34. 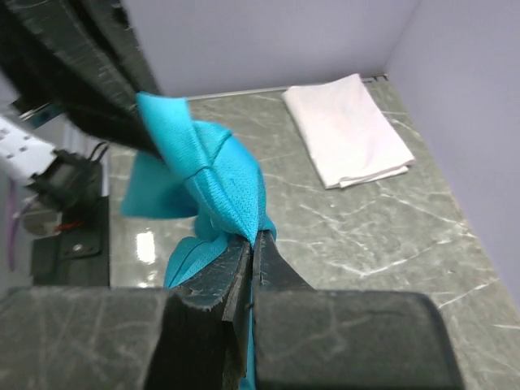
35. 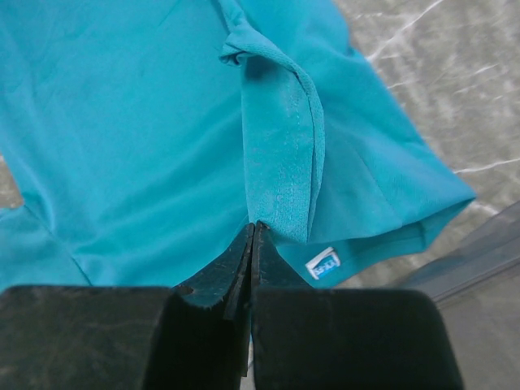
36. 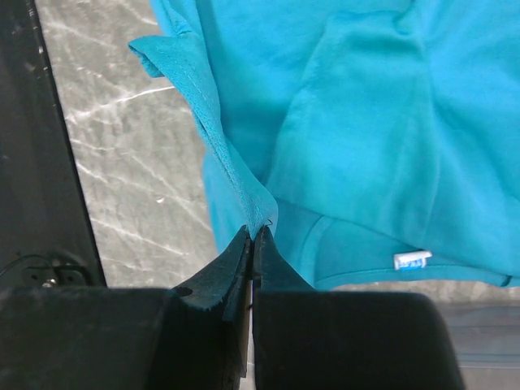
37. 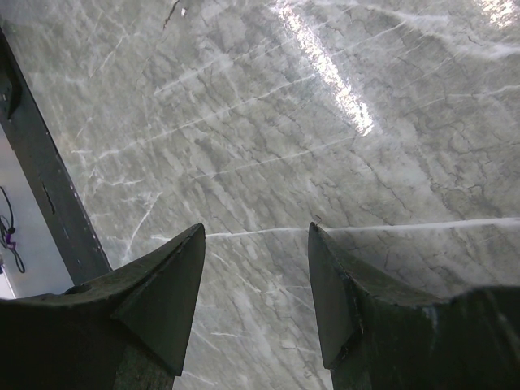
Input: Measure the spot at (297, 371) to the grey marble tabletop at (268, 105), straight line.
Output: Approximately 16.1 cm.
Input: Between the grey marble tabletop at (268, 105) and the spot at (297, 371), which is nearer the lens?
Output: The grey marble tabletop at (268, 105).
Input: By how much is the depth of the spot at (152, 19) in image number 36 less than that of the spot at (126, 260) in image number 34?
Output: 33.3 cm.
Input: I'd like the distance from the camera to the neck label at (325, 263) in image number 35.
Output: Approximately 26.6 cm.
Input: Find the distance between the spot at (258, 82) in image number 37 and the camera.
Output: Approximately 16.8 cm.
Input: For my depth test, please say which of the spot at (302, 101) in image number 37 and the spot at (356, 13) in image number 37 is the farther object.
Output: The spot at (302, 101) in image number 37.
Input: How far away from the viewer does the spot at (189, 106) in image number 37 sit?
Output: Approximately 20.6 cm.
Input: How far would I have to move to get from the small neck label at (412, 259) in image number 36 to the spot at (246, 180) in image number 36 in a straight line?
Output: Approximately 17.3 cm.
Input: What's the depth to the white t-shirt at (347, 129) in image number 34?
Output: Approximately 71.9 cm.
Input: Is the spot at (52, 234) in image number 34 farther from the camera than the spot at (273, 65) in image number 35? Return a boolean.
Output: True
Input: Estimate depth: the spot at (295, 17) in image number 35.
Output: Approximately 23.4 cm.
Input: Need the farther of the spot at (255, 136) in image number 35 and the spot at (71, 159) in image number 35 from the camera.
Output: The spot at (71, 159) in image number 35.
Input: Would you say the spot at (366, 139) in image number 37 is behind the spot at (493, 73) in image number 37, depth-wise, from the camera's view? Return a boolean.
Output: True
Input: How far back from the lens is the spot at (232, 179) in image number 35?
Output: Approximately 27.3 cm.
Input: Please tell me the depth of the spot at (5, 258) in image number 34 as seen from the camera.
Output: Approximately 54.4 cm.
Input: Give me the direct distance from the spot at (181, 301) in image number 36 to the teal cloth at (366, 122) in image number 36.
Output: Approximately 21.8 cm.
